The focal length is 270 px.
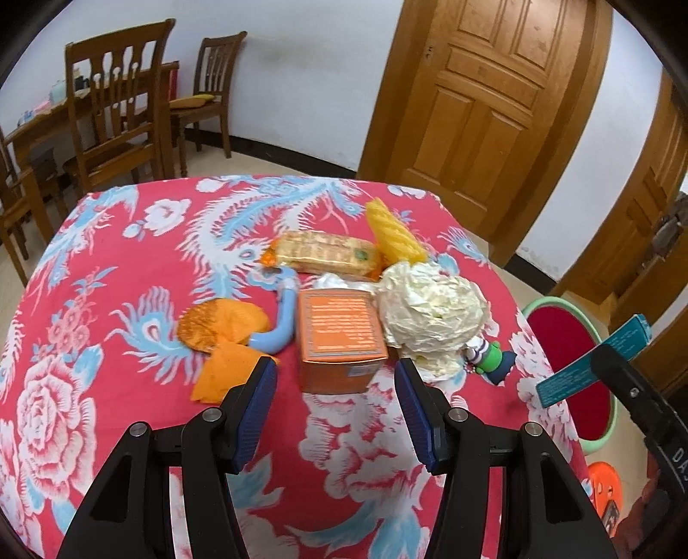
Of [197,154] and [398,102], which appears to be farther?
[197,154]

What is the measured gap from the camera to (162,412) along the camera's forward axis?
12.7 cm

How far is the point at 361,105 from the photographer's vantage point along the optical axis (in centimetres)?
111.6

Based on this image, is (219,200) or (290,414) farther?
(219,200)

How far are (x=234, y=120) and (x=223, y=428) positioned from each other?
197.4cm

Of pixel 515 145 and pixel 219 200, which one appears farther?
pixel 515 145

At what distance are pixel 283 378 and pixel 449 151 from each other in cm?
152.4

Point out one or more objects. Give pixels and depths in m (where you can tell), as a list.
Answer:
- red floral tablecloth (86, 258)
- biscuit packet (327, 254): 0.217 m
- orange carton (340, 340): 0.137 m
- yellow ribbed wrapper (394, 232): 0.169 m

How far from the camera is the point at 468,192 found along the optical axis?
1338 mm

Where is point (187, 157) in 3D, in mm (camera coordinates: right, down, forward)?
(-1088, -987, 1506)

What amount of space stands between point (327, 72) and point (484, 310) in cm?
150.1

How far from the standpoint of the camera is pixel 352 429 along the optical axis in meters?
0.149

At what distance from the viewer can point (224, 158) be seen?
153.6 cm

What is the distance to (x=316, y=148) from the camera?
1.399 metres

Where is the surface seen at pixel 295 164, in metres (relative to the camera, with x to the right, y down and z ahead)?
(-0.267, -0.815, 1.518)

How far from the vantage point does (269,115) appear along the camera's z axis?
1344mm

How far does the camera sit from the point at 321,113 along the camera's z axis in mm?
1230

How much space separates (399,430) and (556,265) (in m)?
1.535
